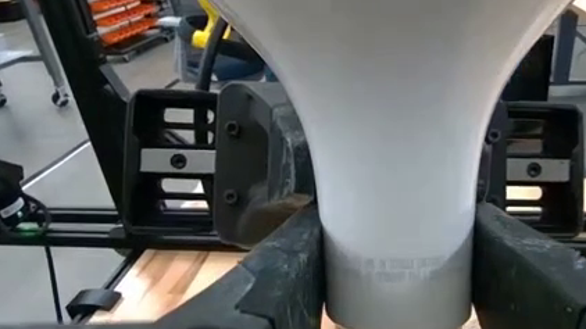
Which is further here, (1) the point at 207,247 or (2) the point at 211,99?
(1) the point at 207,247

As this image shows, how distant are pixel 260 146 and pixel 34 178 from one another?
309.6 centimetres

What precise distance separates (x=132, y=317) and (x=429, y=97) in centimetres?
54.8

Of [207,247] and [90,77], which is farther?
[207,247]

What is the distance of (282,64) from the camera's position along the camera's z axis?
86 millimetres

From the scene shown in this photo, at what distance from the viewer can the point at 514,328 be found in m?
0.074

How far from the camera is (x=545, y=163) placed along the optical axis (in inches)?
7.05

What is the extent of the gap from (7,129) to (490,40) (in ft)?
13.769

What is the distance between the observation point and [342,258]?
9.1 centimetres

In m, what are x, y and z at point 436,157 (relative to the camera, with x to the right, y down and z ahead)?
(0.027, -0.001, 0.083)

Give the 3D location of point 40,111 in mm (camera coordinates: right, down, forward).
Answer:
(-2035, -434, 3941)

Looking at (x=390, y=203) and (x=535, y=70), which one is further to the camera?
(x=535, y=70)

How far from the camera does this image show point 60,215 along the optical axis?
74.5cm

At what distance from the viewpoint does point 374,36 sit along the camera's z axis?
7.3 centimetres

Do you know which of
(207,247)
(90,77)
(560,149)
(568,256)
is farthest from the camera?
(207,247)

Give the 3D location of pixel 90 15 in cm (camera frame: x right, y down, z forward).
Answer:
(-23.0, -17.2, 54.7)

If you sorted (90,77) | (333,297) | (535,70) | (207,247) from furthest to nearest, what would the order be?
(535,70) → (207,247) → (90,77) → (333,297)

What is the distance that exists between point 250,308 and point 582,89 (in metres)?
3.413

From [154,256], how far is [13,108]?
162.12 inches

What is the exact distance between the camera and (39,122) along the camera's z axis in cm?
370.4

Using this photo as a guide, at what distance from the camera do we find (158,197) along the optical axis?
19.2 cm

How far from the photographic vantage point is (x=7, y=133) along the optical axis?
3.571 metres
